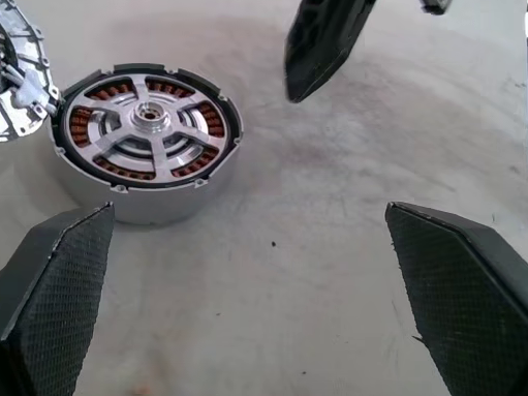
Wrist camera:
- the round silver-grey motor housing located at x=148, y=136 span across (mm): 92
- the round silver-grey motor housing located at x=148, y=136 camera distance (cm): 20.9
